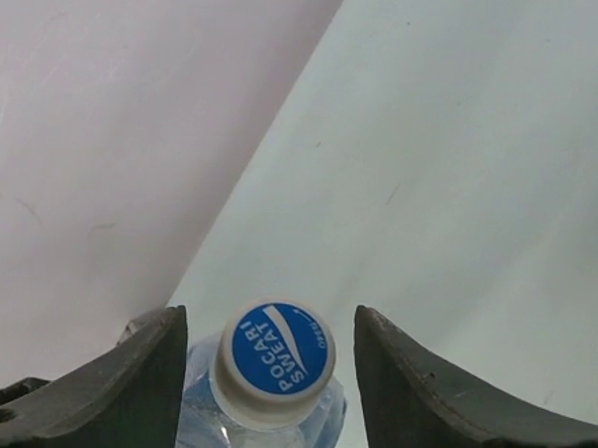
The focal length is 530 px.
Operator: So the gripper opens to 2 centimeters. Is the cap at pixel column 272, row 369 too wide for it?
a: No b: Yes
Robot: b
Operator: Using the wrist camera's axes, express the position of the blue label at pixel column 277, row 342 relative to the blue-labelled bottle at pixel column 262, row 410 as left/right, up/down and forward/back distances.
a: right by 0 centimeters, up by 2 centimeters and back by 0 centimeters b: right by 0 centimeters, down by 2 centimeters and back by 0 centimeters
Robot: a
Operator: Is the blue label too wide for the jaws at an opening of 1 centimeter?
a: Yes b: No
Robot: a
